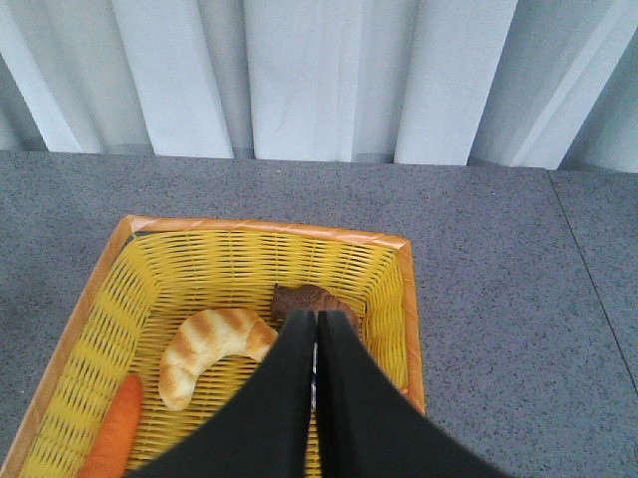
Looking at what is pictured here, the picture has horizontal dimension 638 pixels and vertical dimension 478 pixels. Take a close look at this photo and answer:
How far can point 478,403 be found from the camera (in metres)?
0.450

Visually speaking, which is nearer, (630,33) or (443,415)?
(443,415)

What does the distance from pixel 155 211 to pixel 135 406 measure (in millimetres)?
237

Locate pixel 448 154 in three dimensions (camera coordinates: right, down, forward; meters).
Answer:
(0.170, -0.093, 0.632)

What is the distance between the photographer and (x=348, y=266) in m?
0.494

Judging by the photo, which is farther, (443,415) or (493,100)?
(493,100)

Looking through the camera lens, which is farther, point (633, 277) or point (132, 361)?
point (633, 277)

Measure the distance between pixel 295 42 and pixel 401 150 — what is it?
20.1 centimetres

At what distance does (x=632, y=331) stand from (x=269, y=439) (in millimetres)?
554

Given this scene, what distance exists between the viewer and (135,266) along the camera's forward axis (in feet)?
1.549

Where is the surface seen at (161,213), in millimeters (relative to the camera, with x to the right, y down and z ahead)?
(-180, -16, 575)

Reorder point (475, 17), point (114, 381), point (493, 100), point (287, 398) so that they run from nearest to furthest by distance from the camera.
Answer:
point (287, 398) → point (114, 381) → point (475, 17) → point (493, 100)

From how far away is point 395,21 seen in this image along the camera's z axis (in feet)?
1.709

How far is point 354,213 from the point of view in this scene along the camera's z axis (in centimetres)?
58.7

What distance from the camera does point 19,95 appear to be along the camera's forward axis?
59.5 cm

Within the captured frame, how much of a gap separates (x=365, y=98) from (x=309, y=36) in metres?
0.115

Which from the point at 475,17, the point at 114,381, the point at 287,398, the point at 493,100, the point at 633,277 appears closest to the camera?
the point at 287,398

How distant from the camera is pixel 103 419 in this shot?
40.6cm

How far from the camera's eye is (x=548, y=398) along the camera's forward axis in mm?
455

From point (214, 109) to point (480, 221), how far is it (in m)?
0.340

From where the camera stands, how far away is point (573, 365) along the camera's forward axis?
477mm

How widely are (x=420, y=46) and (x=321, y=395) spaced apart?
48.5 centimetres

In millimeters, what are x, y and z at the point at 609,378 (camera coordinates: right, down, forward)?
(279, 144, 470)
